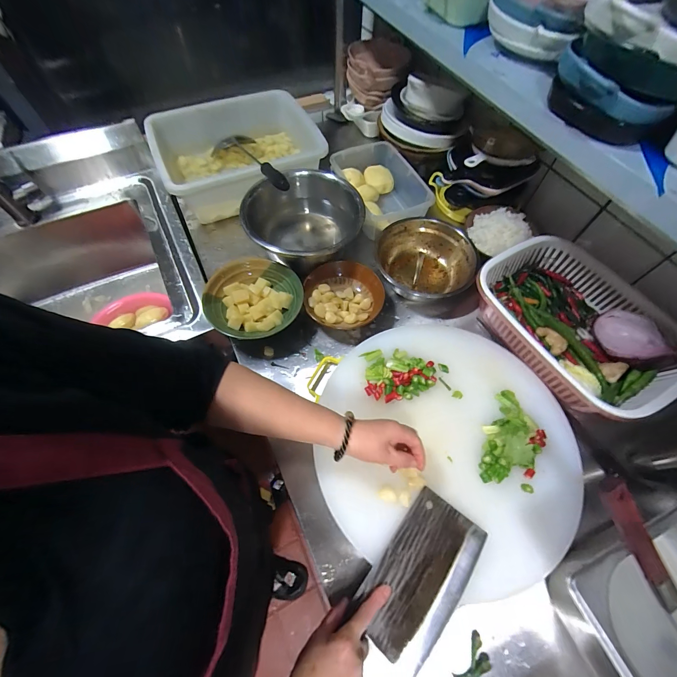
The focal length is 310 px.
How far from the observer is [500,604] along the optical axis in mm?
428

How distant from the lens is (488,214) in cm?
69.2

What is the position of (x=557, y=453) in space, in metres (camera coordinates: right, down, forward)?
(0.341, 0.178, 0.487)

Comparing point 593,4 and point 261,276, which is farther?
point 261,276

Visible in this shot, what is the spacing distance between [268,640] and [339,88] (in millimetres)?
1588

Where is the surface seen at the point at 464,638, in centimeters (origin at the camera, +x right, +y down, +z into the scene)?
(16.6, 39.4, 41.1)

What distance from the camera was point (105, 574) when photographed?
0.536 feet

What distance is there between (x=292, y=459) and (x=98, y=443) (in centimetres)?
36.9

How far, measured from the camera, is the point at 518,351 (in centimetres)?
56.7

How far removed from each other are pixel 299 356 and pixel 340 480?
0.237m

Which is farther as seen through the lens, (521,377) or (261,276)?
(261,276)

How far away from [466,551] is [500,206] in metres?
0.669

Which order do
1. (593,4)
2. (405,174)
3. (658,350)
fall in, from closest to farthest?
1. (593,4)
2. (658,350)
3. (405,174)

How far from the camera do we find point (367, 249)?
2.325 ft

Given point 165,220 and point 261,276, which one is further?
point 165,220

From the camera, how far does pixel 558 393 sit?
546 mm

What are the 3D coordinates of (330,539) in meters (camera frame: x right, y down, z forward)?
(-0.012, 0.297, 0.462)

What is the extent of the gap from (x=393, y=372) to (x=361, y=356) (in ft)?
0.212

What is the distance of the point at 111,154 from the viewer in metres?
0.701

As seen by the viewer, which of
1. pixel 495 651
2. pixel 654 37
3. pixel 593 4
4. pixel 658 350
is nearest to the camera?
pixel 654 37

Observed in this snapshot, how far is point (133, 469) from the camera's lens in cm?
19.6

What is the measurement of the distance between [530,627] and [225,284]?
2.325ft

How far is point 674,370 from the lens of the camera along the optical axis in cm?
51.5
